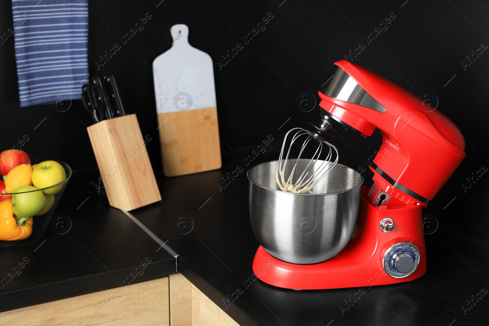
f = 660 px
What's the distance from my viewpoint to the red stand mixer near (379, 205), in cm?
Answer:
128.4 centimeters
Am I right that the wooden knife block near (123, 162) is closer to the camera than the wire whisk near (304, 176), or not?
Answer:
nope
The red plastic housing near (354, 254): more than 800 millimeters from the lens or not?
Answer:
yep
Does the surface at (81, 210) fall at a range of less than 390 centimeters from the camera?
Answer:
yep
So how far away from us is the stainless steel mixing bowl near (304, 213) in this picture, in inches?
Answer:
46.1 inches
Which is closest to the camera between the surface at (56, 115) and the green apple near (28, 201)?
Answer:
the green apple near (28, 201)
